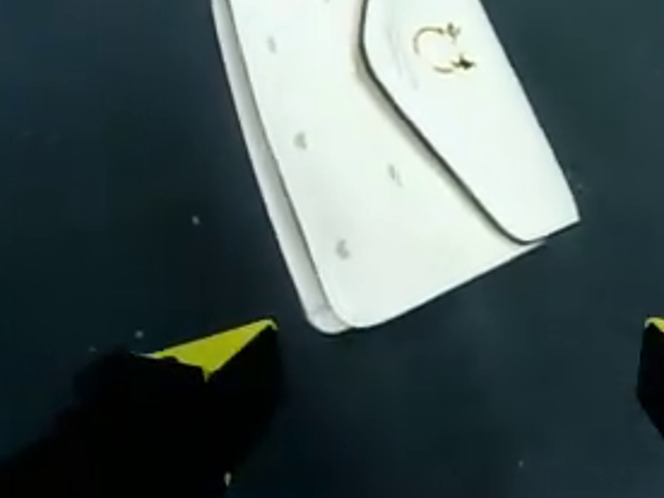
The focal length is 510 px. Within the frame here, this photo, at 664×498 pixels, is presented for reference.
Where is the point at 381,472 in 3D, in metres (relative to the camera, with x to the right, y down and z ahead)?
(0.018, 0.108, 0.229)

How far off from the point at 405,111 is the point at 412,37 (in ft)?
0.130

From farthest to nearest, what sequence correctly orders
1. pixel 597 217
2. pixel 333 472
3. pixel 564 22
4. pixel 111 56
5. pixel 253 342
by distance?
1. pixel 564 22
2. pixel 597 217
3. pixel 111 56
4. pixel 333 472
5. pixel 253 342

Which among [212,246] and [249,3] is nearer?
[249,3]

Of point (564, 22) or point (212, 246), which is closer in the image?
point (212, 246)

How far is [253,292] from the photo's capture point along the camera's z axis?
240mm

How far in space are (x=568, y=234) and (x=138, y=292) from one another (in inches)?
9.17

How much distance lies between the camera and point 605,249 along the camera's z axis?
0.895 feet

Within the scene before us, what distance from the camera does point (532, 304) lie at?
0.847 feet

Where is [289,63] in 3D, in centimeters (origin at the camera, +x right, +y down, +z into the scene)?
(-1.9, -7.5, 20.1)

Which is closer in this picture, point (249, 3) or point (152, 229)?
point (249, 3)

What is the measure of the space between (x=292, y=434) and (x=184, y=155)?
142 millimetres

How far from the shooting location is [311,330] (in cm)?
24.0

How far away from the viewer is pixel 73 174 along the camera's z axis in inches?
9.32

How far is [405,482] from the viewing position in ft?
0.751

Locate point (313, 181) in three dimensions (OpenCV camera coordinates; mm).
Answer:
(-7, -25, 194)

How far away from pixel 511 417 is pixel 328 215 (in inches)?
5.68

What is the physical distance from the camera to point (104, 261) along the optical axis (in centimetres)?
23.2

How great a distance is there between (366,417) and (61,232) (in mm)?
170

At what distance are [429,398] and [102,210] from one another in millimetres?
182

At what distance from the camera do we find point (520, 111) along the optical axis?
0.220 meters

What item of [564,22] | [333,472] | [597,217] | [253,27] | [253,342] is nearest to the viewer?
[253,342]

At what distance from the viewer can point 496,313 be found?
25.4cm
